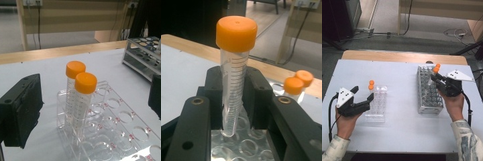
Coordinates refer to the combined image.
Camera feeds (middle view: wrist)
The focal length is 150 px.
<question>Ranking the metal rack at column 247, row 149 and the orange cap at column 236, row 35 by distance from the camera, which comes out farther? Tell me briefly.</question>
<answer>That's the metal rack.</answer>
<question>What depth does the camera see the point at column 288, row 9 at? Tell me briefly.</question>
<answer>I'd say 350.7 cm.</answer>
<question>Do you think the point at column 315, row 82 or the point at column 319, row 41 is closer to the camera? Tell me briefly.</question>
<answer>Looks like the point at column 315, row 82.</answer>
<question>Has the point at column 251, row 13 got more than 700 cm of space between it and the camera? Write 1 for yes and 0 for no.</question>
<answer>0</answer>
<question>Work out how far the point at column 274, row 100 is from the camera's viewpoint. Tell me briefly.</question>
<answer>That's 7.4 cm.</answer>
